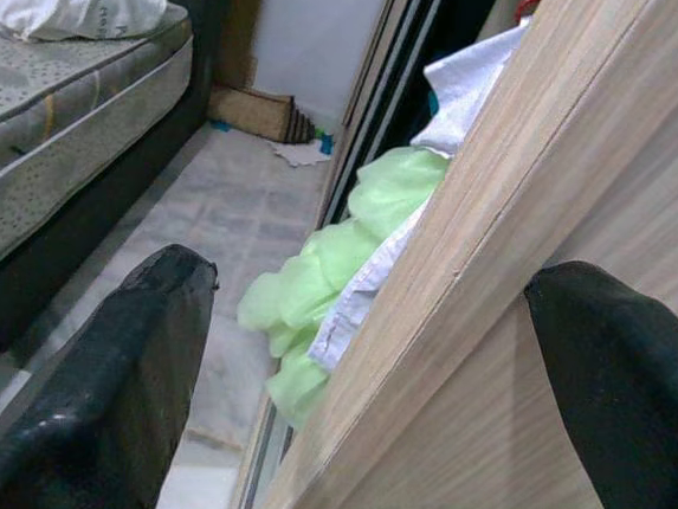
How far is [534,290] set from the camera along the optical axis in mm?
93

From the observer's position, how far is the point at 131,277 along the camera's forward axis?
0.079 meters

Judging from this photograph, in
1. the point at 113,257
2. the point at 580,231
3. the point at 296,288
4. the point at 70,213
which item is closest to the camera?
the point at 580,231

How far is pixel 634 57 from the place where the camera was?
7.1 cm

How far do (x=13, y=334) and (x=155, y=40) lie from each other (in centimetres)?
66.8

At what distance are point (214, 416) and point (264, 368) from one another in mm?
136

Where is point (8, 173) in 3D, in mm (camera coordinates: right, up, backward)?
(-490, 120, -700)

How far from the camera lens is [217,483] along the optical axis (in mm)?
809

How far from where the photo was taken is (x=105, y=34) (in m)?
0.959

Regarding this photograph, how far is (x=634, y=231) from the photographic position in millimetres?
93

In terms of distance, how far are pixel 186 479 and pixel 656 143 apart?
2.864ft

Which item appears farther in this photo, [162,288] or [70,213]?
[70,213]

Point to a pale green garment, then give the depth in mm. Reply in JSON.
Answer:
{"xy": [343, 245], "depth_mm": 641}

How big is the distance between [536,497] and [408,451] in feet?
0.139

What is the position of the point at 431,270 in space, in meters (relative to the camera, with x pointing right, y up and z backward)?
(0.020, -0.003, -0.106)

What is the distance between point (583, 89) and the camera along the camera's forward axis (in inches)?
2.96

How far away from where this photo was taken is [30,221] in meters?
0.789

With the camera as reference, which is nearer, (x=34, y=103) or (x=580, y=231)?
(x=580, y=231)
